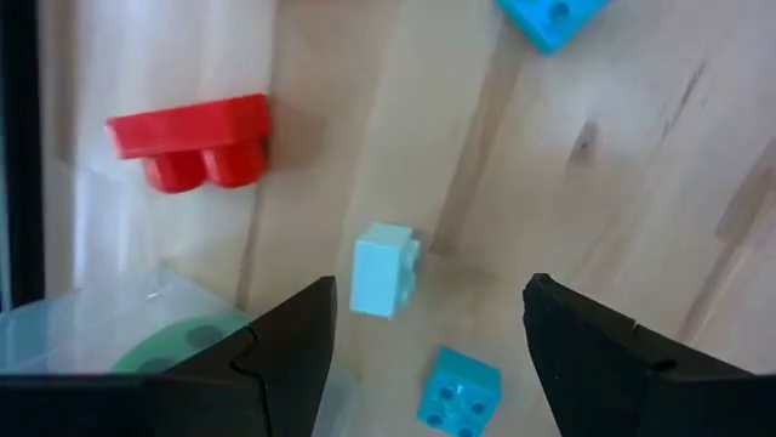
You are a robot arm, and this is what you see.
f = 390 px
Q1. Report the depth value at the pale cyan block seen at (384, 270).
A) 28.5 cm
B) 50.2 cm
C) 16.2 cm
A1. C

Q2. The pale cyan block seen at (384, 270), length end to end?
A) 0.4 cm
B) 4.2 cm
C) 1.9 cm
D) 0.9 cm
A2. B

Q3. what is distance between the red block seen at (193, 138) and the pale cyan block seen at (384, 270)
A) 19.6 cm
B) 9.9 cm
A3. B

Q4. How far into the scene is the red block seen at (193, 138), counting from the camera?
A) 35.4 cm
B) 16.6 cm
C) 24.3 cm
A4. B

